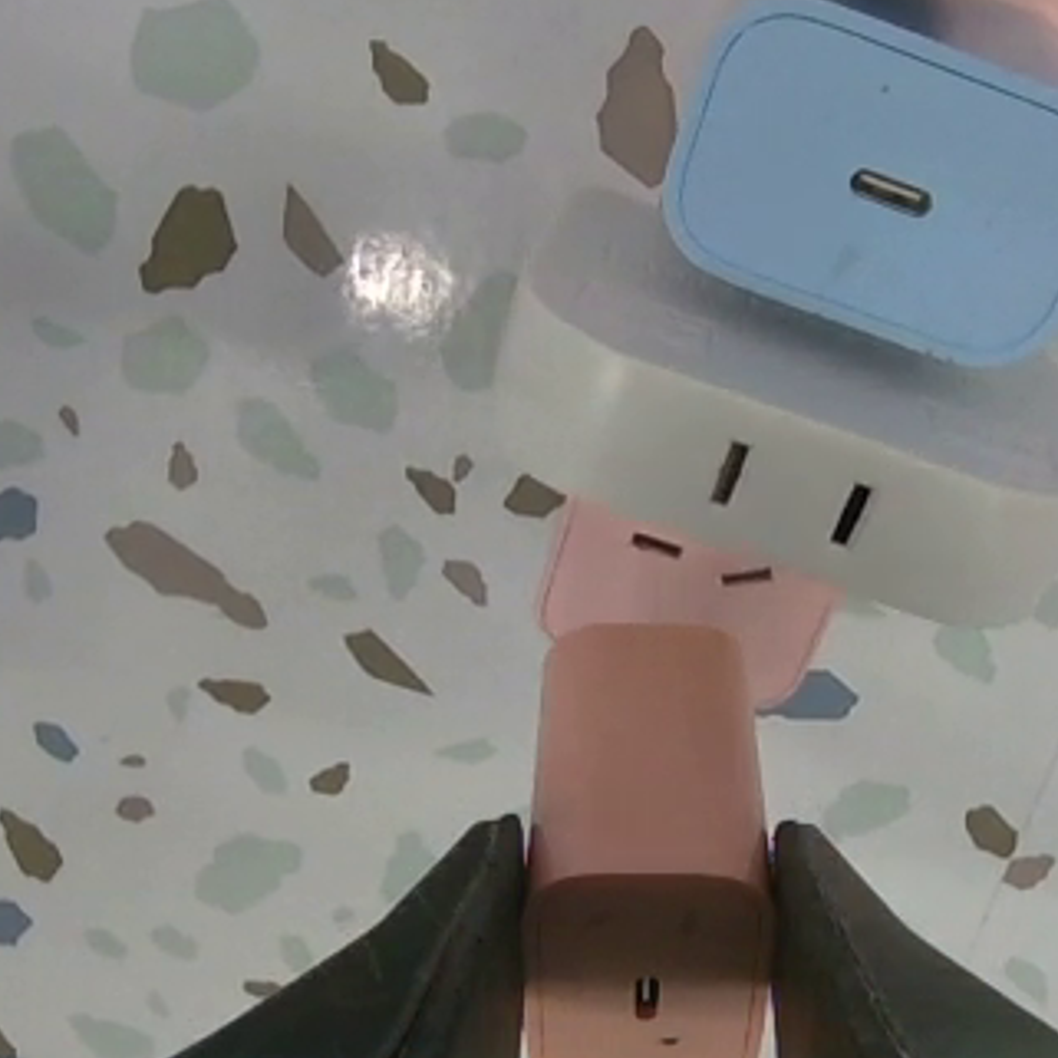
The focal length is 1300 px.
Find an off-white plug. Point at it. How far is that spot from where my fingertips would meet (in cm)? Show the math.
Where the fingertips would meet: pixel (649, 855), depth ≈ 14.9 cm
Off-white plug: pixel (815, 482), depth ≈ 12.6 cm
Ahead = object depth - fingertip depth = 12.6 - 14.9 = -2.3 cm
Right of the fingertips ≈ 1.6 cm
Down from the fingertips ≈ -3.9 cm
Distance = sqrt(ahead^2 + right^2 + down^2) = sqrt((-2.3)^2 + 1.6^2 + (-3.9)^2) = 4.8 cm
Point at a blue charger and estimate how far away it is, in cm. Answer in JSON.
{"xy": [894, 179], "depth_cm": 12.4}
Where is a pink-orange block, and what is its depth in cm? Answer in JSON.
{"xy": [644, 878], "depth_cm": 13.2}
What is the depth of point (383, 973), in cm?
9.8
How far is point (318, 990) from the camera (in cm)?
9.5
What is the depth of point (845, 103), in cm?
12.0
